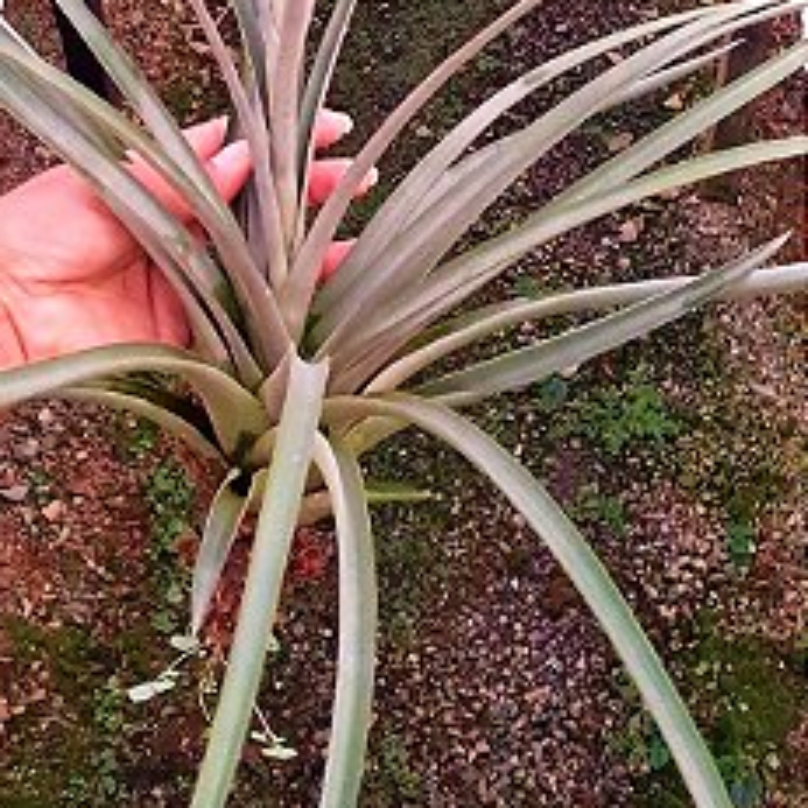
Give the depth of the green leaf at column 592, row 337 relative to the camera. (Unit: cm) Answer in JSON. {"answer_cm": 111.2}
